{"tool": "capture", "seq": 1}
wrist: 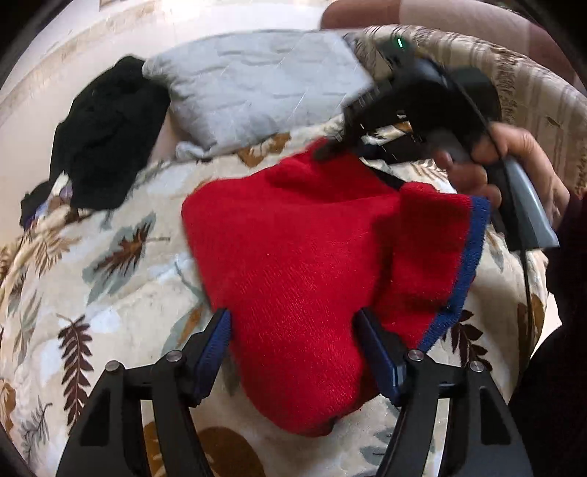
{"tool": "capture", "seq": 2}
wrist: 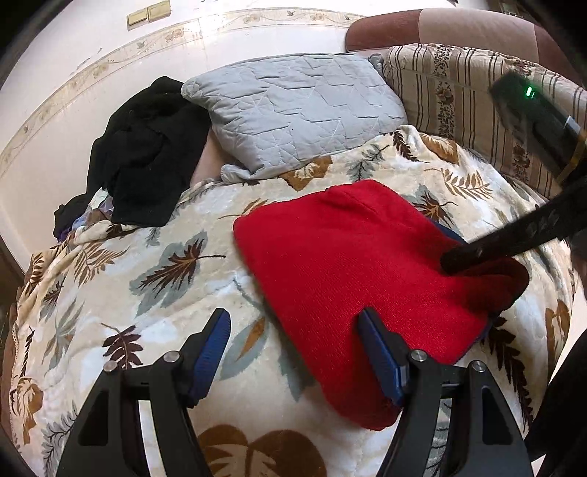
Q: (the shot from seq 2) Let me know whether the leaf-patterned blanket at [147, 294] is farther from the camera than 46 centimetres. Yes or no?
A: No.
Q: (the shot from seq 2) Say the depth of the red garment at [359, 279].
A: 15.4 centimetres.
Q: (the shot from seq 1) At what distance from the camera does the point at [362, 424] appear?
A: 11.4 centimetres.
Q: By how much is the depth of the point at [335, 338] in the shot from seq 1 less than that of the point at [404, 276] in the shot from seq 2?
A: 5.1 centimetres.
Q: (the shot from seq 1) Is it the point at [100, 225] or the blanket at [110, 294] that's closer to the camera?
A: The blanket at [110, 294].
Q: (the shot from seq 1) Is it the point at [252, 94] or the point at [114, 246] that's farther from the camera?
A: The point at [252, 94].
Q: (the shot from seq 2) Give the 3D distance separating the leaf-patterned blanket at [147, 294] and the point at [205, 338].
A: 23.3 centimetres.
